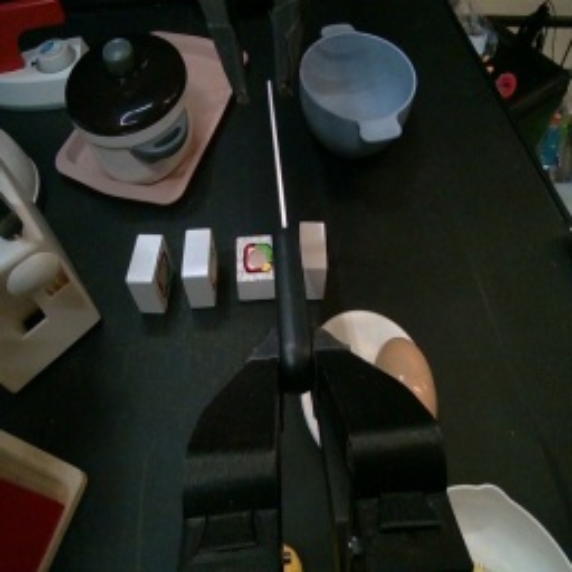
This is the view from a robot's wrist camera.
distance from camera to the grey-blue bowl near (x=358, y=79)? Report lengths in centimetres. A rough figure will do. 42
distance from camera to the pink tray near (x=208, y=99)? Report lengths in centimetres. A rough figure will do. 42
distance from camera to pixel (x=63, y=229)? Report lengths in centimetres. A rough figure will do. 34
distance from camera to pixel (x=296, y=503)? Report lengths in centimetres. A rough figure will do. 23
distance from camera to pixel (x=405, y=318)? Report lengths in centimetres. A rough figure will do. 30
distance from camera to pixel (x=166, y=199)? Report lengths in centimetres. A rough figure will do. 34
